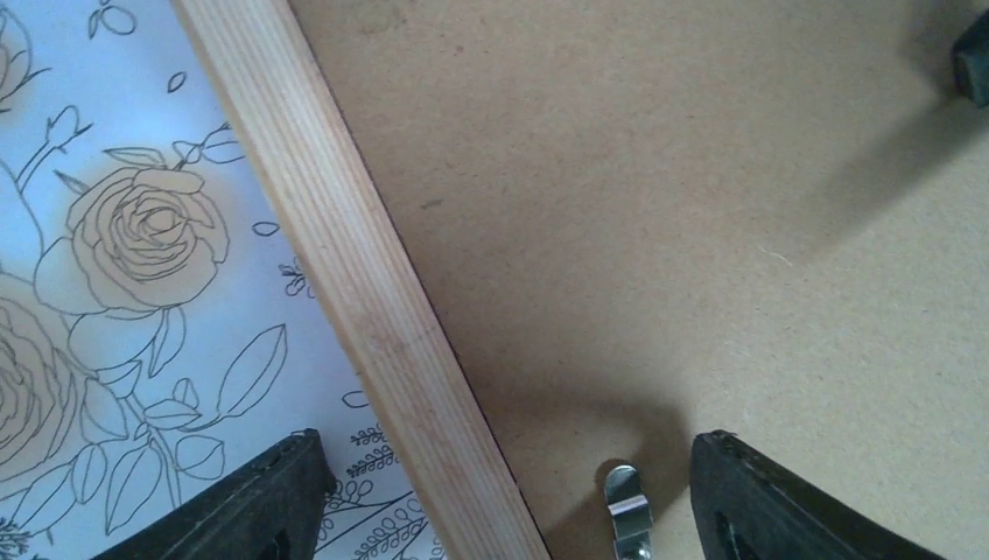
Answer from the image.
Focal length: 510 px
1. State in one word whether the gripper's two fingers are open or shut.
Open
2. Tell me the gap between the fingertips and the small metal clip at (625, 513). I need it in centimetres. Reply in plain English.
2.6 centimetres from the fingertips.
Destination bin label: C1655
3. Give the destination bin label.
The destination bin label is C1655.
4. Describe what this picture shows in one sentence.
A close-up shows black gripper fingers over a brown board with a small metal clip on it, beside a light wooden strip and paper printed with line-drawn roses and leaves.
